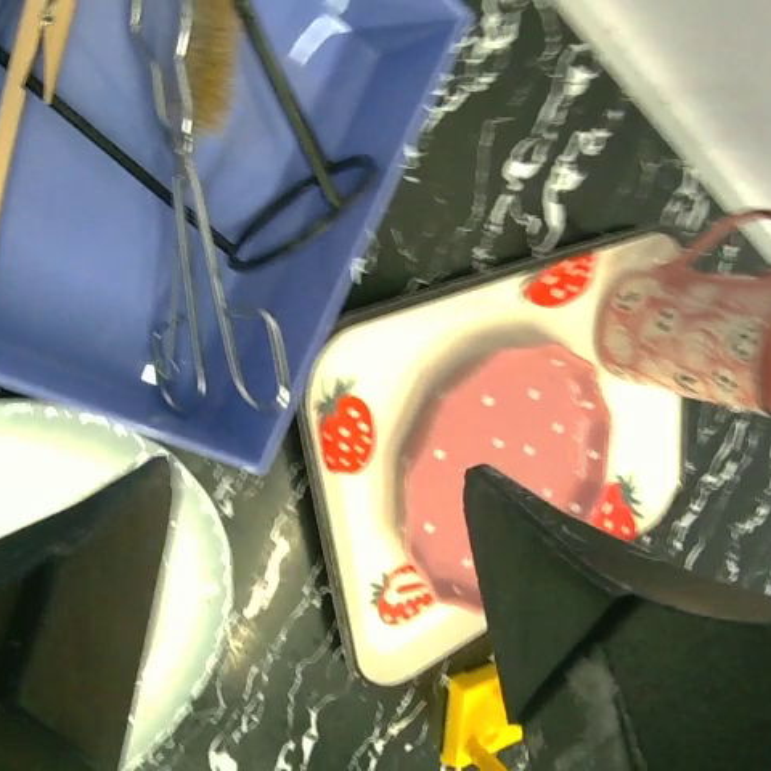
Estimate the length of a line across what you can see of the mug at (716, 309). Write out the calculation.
Real size ≈ 12.4 cm
Edge pixels: (699, 399), (735, 214)
Size in pixels = √((735 - 699)² + (399 - 214)²) = 188 px
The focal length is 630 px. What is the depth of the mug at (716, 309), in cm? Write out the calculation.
Depth = focal length × real size / size in pixels = 630 × 12.4 / 188 = 41.6 cm
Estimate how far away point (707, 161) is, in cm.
49.9
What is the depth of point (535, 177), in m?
0.414
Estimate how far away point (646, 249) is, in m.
0.467
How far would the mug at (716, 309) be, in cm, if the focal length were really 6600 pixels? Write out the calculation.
Depth = focal length × real size / size in pixels = 6600 × 12.4 / 188 = 435.3 cm
